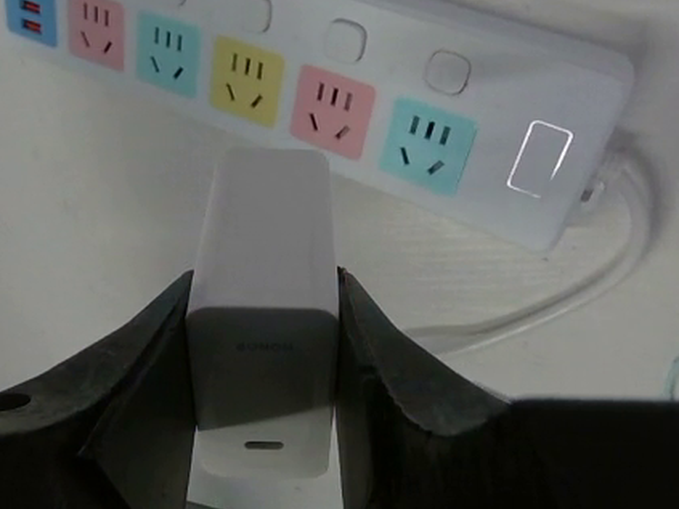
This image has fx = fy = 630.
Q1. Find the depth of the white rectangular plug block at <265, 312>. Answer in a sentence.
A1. It's roughly 0.115 m from the lens.

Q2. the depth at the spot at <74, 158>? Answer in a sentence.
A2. The camera is 0.378 m from the spot at <74, 158>.

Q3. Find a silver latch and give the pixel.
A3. This photo doesn't show any silver latch.

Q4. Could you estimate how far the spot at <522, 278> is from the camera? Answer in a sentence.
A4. Its depth is about 0.299 m.

